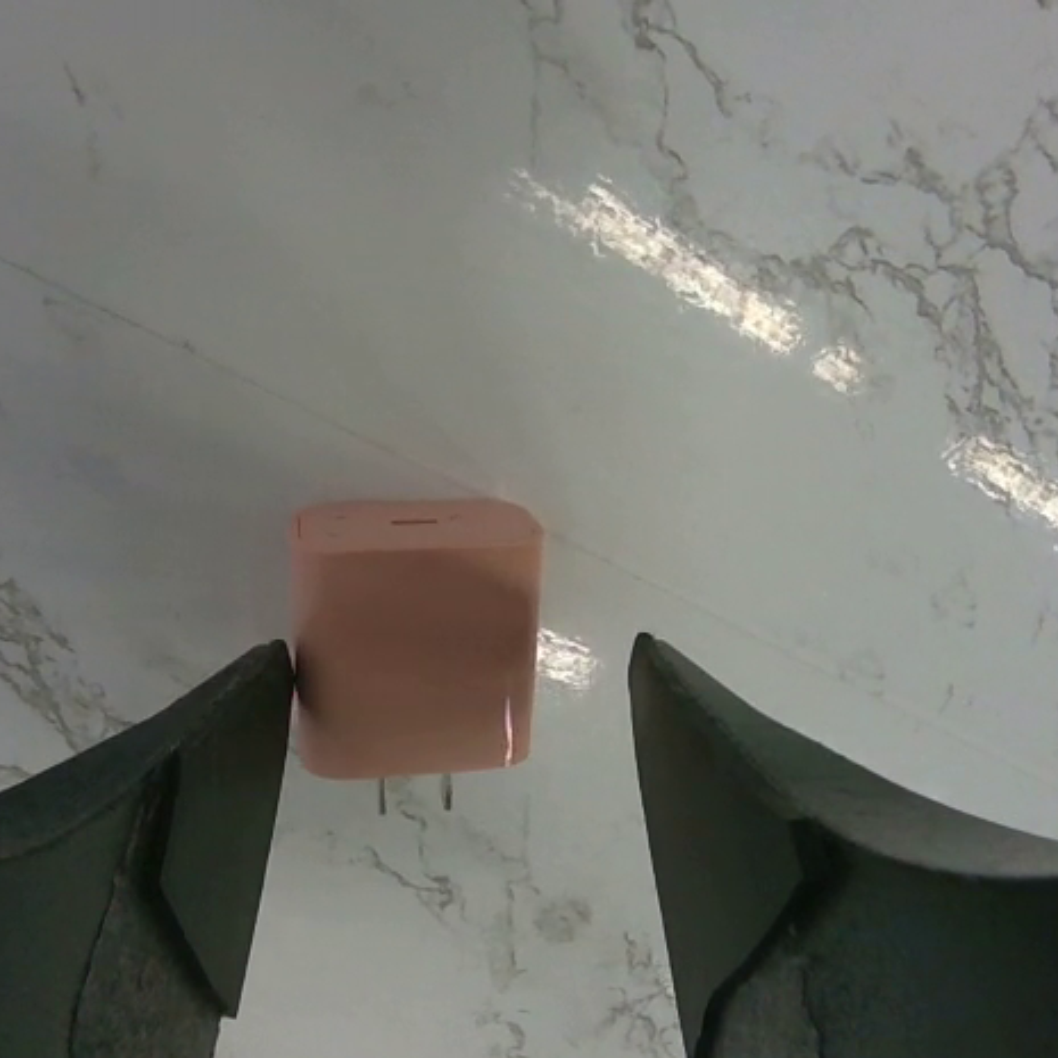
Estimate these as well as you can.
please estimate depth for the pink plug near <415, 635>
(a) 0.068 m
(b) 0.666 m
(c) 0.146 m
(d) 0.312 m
c
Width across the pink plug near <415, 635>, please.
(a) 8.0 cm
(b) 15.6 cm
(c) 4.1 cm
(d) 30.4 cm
c
